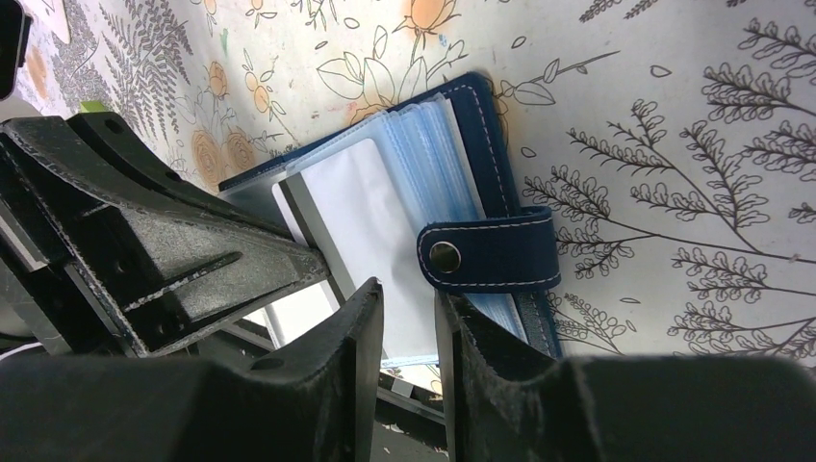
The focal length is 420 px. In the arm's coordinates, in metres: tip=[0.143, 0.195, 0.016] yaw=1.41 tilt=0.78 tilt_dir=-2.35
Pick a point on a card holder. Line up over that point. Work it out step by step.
Card holder: pixel (491, 255)
Going straight down, the gripper lands at: (419, 280)
Error right in the picture ≈ 0.031 m
Error up in the picture ≈ 0.023 m
Picture right, in the arm's axes = (cos(yaw), sin(yaw)) = (cos(1.41), sin(1.41)) = (0.160, 0.987)
Picture up, in the arm's axes = (-sin(yaw), cos(yaw)) = (-0.987, 0.160)
Move = error right × picture right + error up × picture up = 0.031 × (0.160, 0.987) + 0.023 × (-0.987, 0.160) = (-0.018, 0.034) m
Target = tip + move = (0.143, 0.195) + (-0.018, 0.034) = (0.125, 0.229) m
Distance to move = √((-0.018)² + 0.034²) = 0.038 m
Lined up already (within 0.02 m)? 0.038 ≥ 0.02, so no
